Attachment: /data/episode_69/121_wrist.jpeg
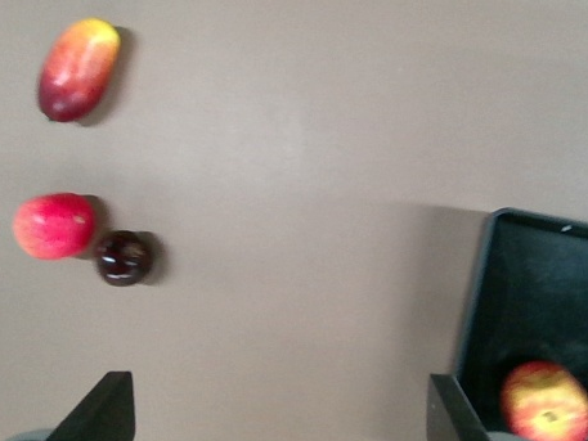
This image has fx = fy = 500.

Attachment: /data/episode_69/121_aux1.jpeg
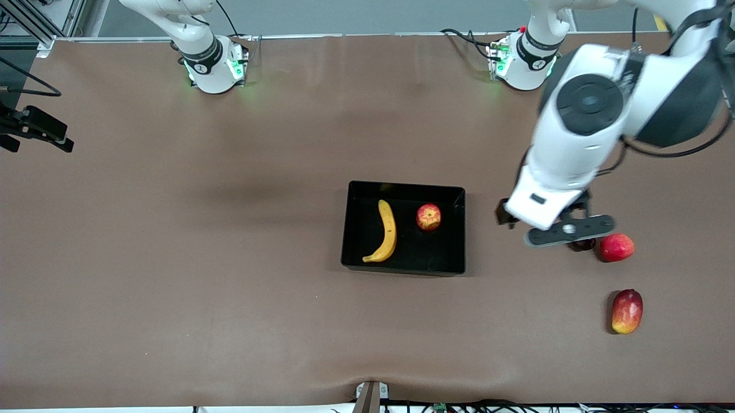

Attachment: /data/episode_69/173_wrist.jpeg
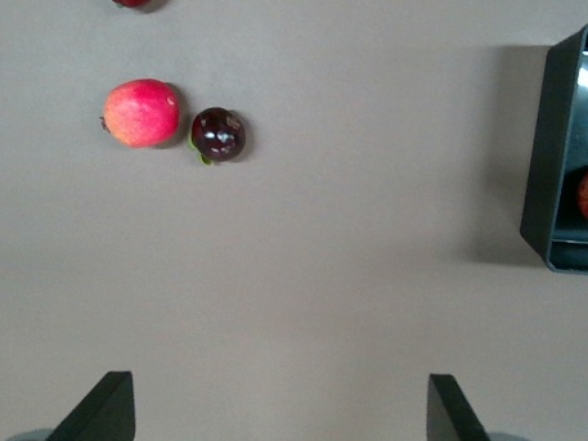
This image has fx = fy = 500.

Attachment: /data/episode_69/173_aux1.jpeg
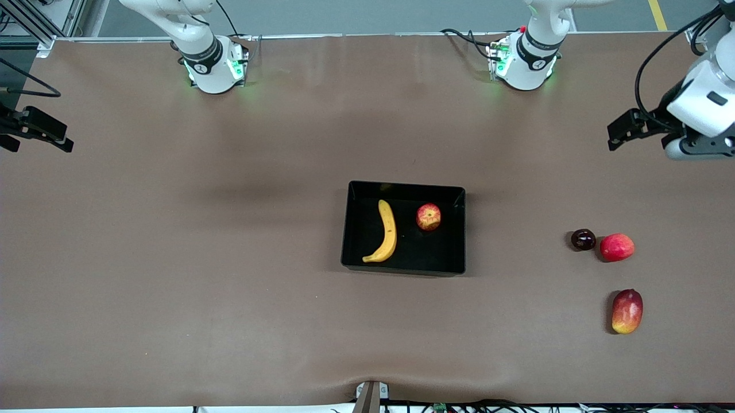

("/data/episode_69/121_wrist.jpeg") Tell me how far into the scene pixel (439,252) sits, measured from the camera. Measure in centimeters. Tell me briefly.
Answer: Looks like 49 cm.
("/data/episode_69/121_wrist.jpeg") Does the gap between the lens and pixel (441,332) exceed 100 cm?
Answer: no
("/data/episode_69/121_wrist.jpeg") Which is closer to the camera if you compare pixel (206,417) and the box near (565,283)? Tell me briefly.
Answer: Closer: the box near (565,283)
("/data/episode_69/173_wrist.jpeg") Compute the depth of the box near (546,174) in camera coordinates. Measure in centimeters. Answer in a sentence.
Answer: It's 51 cm away.
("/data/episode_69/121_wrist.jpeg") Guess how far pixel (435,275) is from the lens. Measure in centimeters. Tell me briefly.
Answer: About 49 cm.
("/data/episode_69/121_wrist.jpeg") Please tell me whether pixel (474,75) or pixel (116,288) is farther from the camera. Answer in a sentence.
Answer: It's pixel (116,288).
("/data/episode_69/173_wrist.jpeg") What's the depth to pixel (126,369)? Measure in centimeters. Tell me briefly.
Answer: Roughly 67 cm from the viewpoint.
